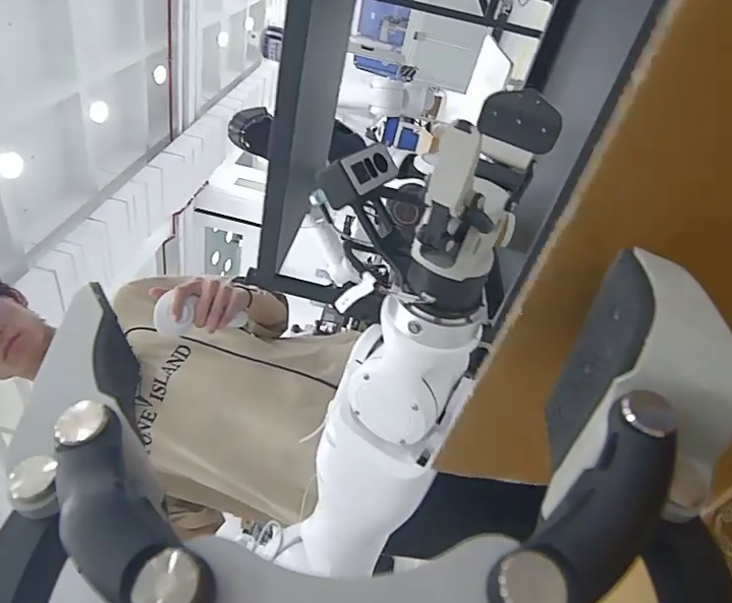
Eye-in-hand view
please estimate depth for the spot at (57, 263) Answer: It's 400.0 cm away.
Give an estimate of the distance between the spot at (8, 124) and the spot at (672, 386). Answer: Roughly 483.4 cm in a straight line.
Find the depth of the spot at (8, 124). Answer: I'd estimate 370.6 cm.
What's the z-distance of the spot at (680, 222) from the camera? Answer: Looks like 10.7 cm.
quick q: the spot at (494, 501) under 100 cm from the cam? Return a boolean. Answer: true
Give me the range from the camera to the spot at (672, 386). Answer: Roughly 7.7 cm from the viewpoint.
